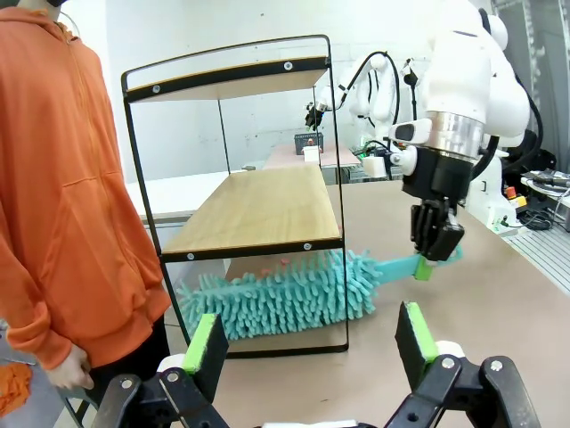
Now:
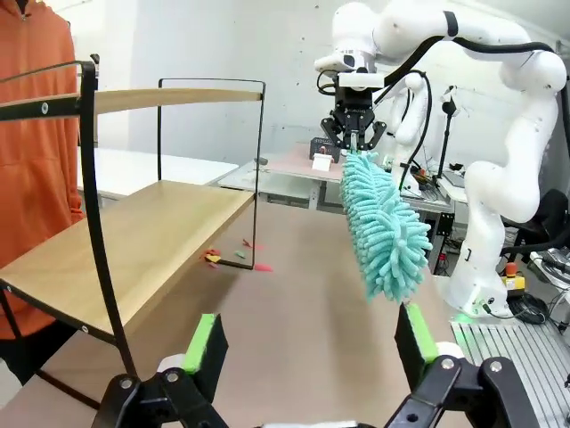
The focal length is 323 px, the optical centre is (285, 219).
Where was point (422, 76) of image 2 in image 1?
[385, 55]
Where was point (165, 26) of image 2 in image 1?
[132, 59]
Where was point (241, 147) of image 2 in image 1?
[216, 164]
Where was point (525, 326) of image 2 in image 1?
[537, 232]
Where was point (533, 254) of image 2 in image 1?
[523, 179]
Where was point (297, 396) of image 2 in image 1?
[422, 291]
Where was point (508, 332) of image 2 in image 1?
[526, 238]
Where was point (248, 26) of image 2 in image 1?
[201, 47]
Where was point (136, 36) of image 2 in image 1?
[111, 72]
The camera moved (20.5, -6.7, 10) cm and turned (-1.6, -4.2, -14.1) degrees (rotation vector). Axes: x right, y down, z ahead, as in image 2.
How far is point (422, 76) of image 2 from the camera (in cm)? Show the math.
Match in image 1: (385, 55)
Lens distortion: too large to triangulate
Estimated depth: about 153.7 cm
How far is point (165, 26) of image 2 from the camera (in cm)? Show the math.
Match in image 1: (132, 59)
Lens distortion: too large to triangulate
Estimated depth: about 184.9 cm
